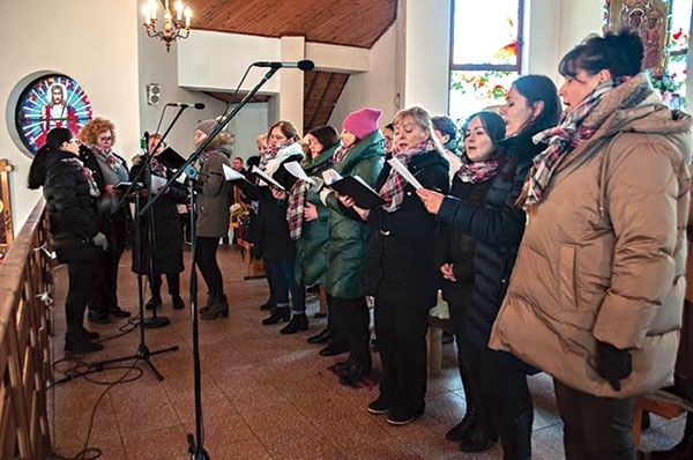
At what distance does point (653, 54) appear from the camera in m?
5.69

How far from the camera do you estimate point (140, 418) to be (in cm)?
243

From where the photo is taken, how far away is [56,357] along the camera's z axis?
3.18 metres

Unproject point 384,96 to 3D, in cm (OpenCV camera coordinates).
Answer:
(58, -204, 842)

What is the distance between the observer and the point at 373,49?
886 centimetres

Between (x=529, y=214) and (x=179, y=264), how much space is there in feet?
10.0

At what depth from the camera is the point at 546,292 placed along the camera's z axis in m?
1.35

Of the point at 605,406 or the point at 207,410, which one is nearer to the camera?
the point at 605,406

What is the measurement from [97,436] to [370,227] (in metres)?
1.43

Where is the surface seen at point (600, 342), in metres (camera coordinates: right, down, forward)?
(0.58, 0.26, 1.26)

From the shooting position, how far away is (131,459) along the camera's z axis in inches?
82.6

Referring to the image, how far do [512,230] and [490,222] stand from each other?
70mm

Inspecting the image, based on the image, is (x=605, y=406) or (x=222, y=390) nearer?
(x=605, y=406)

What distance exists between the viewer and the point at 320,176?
3166mm

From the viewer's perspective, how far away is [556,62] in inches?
291

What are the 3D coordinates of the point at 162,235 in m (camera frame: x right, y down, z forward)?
(-1.30, 0.04, 3.88)

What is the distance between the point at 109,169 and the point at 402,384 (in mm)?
2631

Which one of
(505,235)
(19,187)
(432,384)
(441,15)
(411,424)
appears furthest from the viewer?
(441,15)

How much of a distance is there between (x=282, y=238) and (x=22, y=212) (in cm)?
404

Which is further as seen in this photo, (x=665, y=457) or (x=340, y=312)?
(x=340, y=312)

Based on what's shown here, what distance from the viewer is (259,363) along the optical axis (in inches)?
121

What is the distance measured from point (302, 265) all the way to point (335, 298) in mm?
654

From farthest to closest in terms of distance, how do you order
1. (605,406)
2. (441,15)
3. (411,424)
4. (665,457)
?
(441,15), (411,424), (665,457), (605,406)
